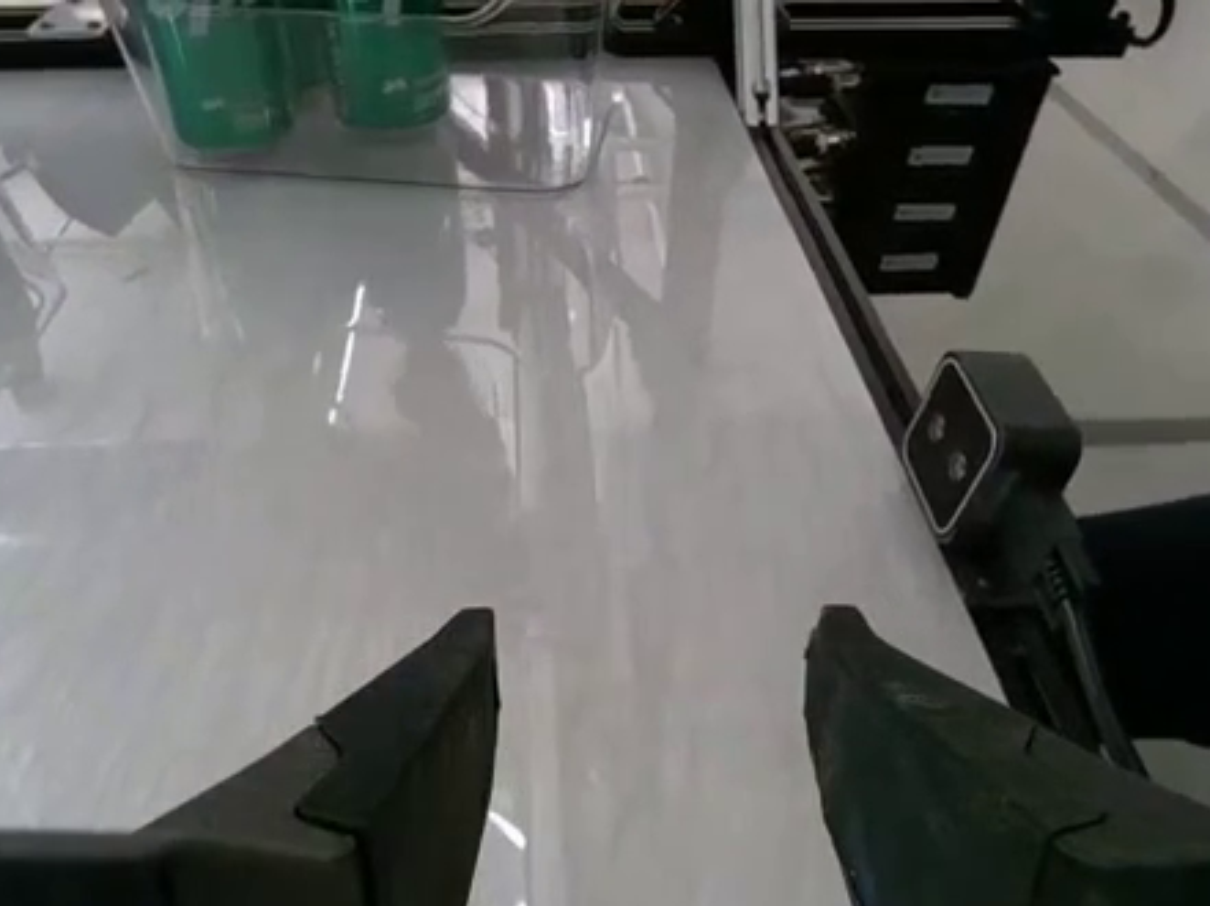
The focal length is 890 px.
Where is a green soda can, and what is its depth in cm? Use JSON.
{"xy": [390, 53], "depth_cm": 43.1}
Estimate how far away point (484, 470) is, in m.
0.314
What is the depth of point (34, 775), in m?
0.230
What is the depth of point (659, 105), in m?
0.535
